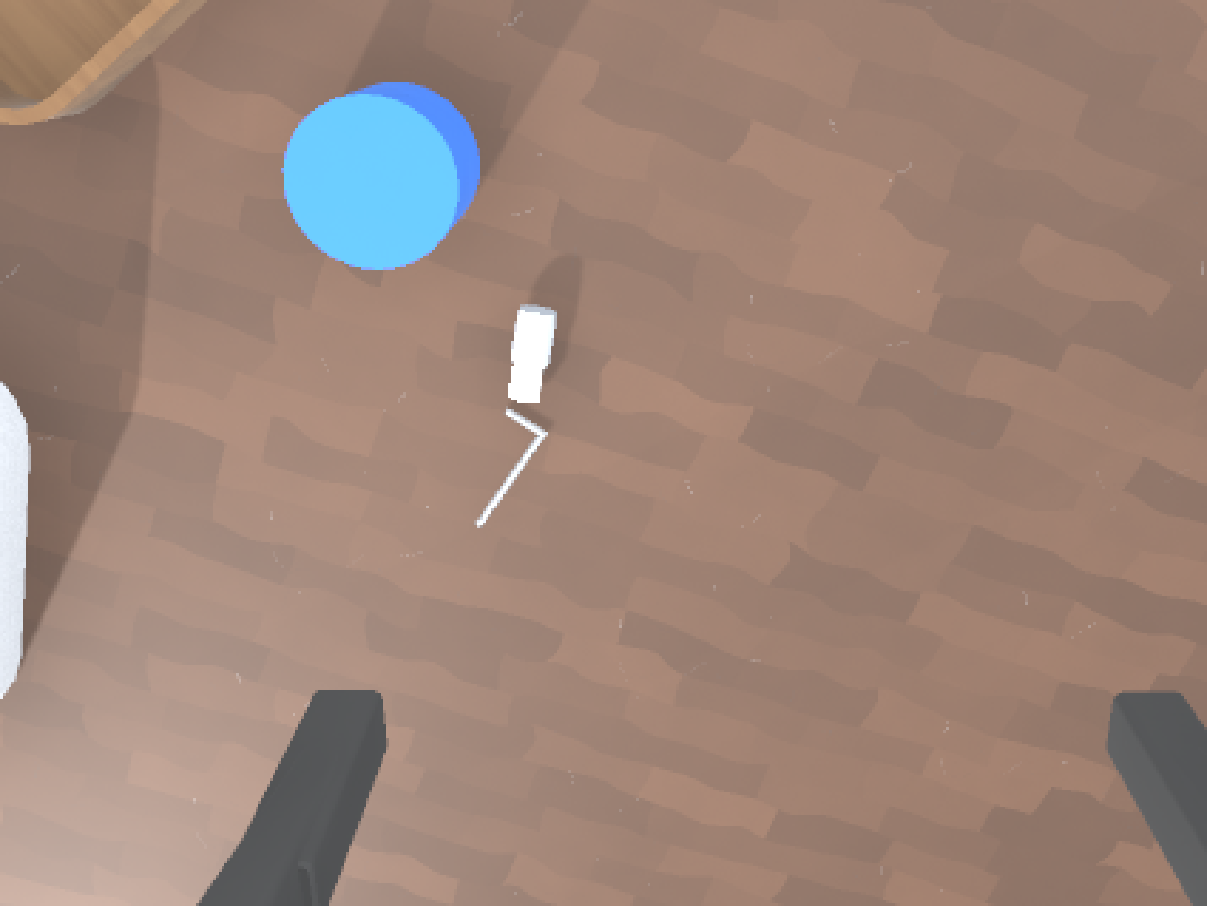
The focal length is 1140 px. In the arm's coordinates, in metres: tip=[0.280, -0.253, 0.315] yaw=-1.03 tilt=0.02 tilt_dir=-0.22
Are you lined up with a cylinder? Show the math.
Cylinder: pixel (381, 174)
Going straight down, the gripper lands at: (692, 255)
Gap right in the picture: about -0.105 m
Gap up in the picture: about 0.039 m
Picture right, in the arm's axes = (cos(yaw), sin(yaw)) = (cos(-1.03), sin(-1.03)) = (0.515, -0.857)
Picture up, in the arm's axes = (-sin(yaw), cos(yaw)) = (0.857, 0.515)
Move = gap right * picture right + gap up * picture up = -0.105 * (0.515, -0.857) + 0.039 * (0.857, 0.515) = (-0.021, 0.110) m
Target = tip + move = (0.280, -0.253) + (-0.021, 0.110) = (0.259, -0.143) m
Distance to move = sqrt((-0.021)^2 + 0.110^2) = 0.112 m
Lined up (within 0.02 m)? 0.112 >= 0.02, so no
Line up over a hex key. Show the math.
Hex key: pixel (518, 467)
Going straight down, the gripper lands at: (692, 255)
Gap right in the picture: about -0.071 m
Gap up in the picture: about -0.087 m
Picture right, in the arm's axes = (cos(yaw), sin(yaw)) = (cos(-1.03), sin(-1.03)) = (0.515, -0.857)
Picture up, in the arm's axes = (-sin(yaw), cos(yaw)) = (0.857, 0.515)
Move = gap right * picture right + gap up * picture up = -0.071 * (0.515, -0.857) + (-0.087) * (0.857, 0.515) = (-0.111, 0.016) m
Target = tip + move = (0.280, -0.253) + (-0.111, 0.016) = (0.169, -0.237) m
Distance to move = sqrt((-0.111)^2 + 0.016^2) = 0.112 m
Already lined up (within 0.02 m)? 0.112 >= 0.02, so no
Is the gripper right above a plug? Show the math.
Plug: pixel (532, 350)
Going straight down, the gripper lands at: (692, 255)
Gap right in the picture: about -0.061 m
Gap up in the picture: about -0.034 m
Picture right, in the arm's axes = (cos(yaw), sin(yaw)) = (cos(-1.03), sin(-1.03)) = (0.515, -0.857)
Picture up, in the arm's axes = (-sin(yaw), cos(yaw)) = (0.857, 0.515)
Move = gap right * picture right + gap up * picture up = -0.061 * (0.515, -0.857) + (-0.034) * (0.857, 0.515) = (-0.061, 0.035) m
Target = tip + move = (0.280, -0.253) + (-0.061, 0.035) = (0.219, -0.218) m
Distance to move = sqrt((-0.061)^2 + 0.035^2) = 0.070 m
Lined up (within 0.02 m)? 0.070 >= 0.02, so no
